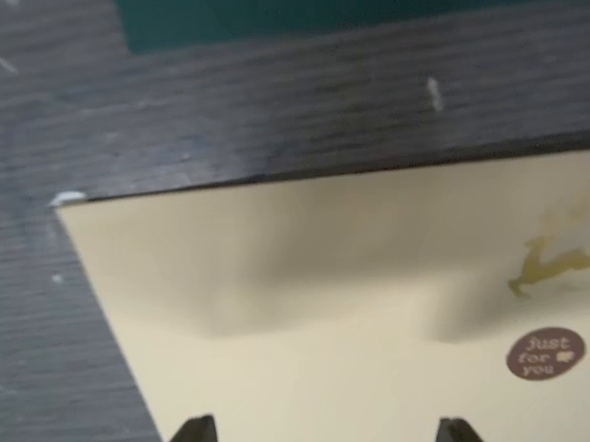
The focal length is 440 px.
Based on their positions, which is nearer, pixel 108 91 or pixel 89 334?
pixel 108 91

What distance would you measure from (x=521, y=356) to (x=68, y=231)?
0.115m

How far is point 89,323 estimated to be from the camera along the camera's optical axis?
4.81 inches

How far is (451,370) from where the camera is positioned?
4.56 inches

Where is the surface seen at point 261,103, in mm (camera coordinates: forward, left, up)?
(85, 6, 21)

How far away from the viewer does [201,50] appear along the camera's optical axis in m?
0.081

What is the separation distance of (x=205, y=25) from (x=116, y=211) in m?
0.045

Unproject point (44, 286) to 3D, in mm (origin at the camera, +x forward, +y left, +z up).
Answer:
(117, 62, -15)

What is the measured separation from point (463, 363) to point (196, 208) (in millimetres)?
78

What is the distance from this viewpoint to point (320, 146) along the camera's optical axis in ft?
0.288

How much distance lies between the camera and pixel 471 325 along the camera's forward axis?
0.107 metres

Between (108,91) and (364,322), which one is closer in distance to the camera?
(108,91)

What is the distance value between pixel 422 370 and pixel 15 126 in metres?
0.109

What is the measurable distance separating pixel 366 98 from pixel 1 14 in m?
0.068

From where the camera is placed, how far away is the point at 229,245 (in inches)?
4.06

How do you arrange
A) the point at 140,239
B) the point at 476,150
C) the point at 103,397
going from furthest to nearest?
the point at 103,397
the point at 140,239
the point at 476,150

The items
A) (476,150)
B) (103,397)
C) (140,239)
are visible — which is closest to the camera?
(476,150)

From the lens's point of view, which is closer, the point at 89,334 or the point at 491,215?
the point at 491,215

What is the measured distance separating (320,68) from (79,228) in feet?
0.217

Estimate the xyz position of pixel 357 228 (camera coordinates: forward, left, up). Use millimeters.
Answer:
(97, -14, -1)

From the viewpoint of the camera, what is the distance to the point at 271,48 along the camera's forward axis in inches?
3.10

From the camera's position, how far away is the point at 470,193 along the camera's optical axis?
88 mm

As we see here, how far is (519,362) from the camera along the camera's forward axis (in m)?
0.112
